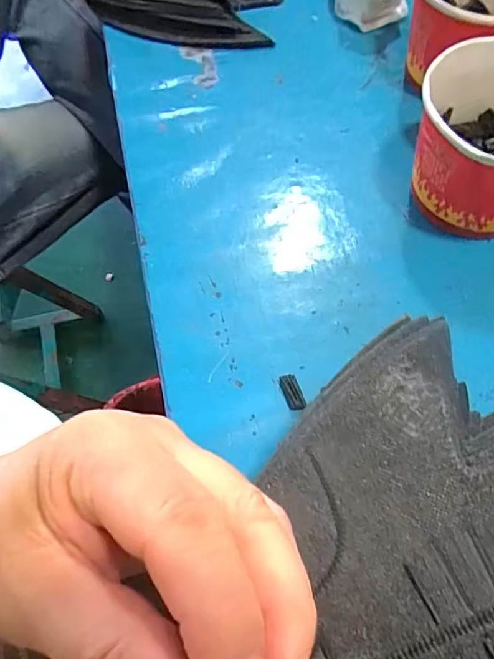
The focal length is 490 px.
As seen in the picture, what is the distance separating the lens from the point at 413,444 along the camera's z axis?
0.190 metres

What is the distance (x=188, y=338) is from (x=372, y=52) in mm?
336

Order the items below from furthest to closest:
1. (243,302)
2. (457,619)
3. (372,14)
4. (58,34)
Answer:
(58,34), (372,14), (243,302), (457,619)

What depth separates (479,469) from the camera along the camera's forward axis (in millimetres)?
183

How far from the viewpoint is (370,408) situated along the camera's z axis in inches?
7.74

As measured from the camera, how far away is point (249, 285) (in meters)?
0.366

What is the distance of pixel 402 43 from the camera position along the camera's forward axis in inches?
19.46

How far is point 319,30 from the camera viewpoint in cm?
49.8

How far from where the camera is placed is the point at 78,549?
0.128 m

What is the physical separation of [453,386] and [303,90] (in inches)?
13.56

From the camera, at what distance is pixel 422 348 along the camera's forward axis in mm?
206

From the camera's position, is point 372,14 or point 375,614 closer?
point 375,614

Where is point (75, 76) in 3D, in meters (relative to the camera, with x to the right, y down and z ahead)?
(-0.218, -0.321, 0.694)

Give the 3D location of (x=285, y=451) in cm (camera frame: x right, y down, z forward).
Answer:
(1.5, 4.9, 19.3)

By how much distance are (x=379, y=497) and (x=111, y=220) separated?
0.929 metres

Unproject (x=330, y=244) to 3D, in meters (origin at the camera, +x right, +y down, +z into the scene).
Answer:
(0.065, -0.064, 0.383)

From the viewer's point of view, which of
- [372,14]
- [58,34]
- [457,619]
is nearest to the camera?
[457,619]

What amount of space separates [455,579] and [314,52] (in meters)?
0.464

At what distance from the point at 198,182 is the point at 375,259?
154mm

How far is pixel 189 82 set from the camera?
462 mm

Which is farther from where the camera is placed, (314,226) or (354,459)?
(314,226)

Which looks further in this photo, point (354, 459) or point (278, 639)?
point (354, 459)

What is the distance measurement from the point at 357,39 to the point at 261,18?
94mm
